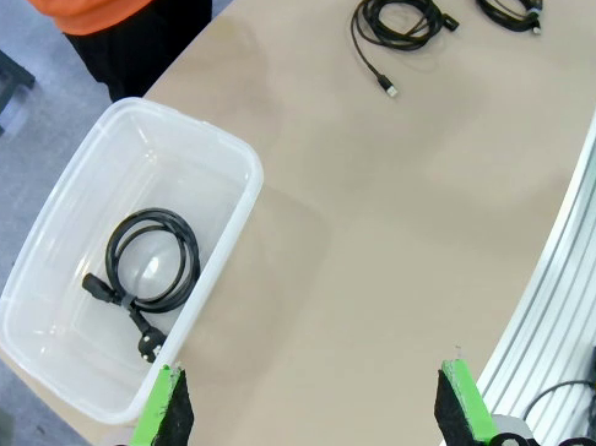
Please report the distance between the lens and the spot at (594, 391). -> 24.6in
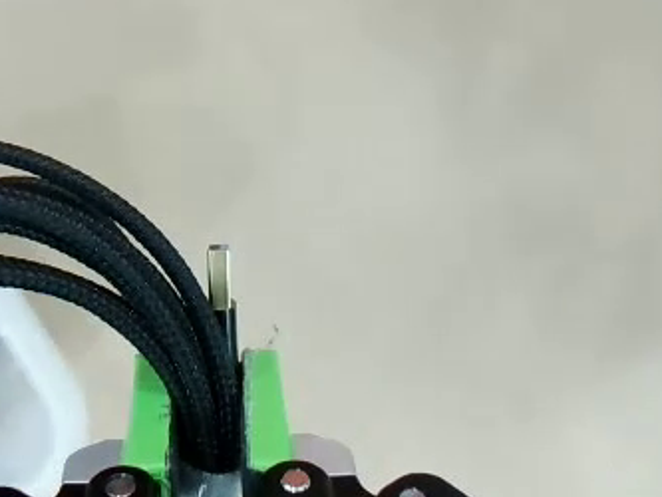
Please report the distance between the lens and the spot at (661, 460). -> 17.9in
